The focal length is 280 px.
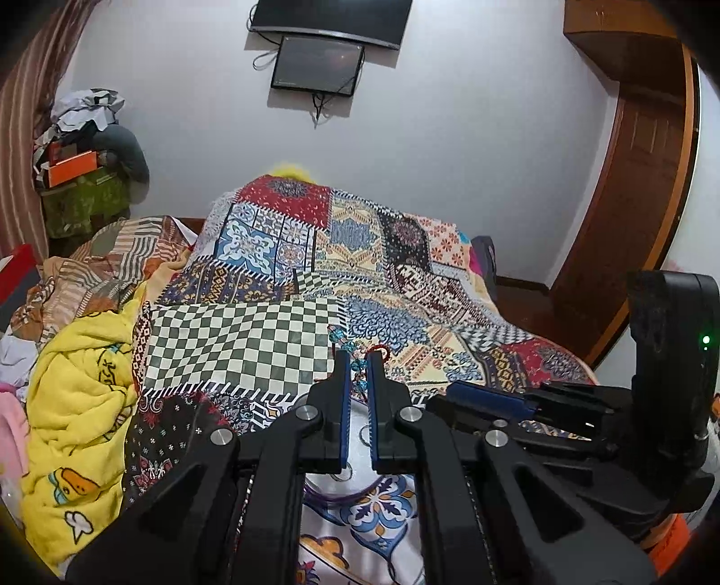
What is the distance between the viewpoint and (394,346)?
1.034 feet

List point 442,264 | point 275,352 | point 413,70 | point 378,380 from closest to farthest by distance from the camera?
point 378,380 < point 275,352 < point 442,264 < point 413,70

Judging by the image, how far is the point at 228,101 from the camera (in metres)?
1.017

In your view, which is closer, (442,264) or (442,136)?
(442,264)

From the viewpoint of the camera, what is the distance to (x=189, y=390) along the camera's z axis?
0.220 meters

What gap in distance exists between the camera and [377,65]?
1.023 meters

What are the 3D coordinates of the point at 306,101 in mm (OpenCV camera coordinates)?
(-267, -920, 1098)

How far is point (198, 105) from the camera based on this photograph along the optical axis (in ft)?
3.242

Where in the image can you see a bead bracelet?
[356,365]

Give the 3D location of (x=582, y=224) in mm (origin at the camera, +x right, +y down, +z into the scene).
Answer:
(1718, -513, 1599)

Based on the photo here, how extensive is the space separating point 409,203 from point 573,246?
142.4 centimetres

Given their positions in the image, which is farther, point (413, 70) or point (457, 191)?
point (457, 191)

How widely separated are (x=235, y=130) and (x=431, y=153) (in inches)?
40.93

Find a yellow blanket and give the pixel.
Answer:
[77, 396]

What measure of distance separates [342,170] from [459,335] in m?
1.206

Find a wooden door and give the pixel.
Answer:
(639, 189)

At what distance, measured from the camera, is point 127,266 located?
61.5cm

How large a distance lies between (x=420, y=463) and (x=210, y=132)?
155.0 centimetres

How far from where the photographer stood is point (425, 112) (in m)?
1.191

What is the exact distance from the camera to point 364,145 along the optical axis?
1275 millimetres
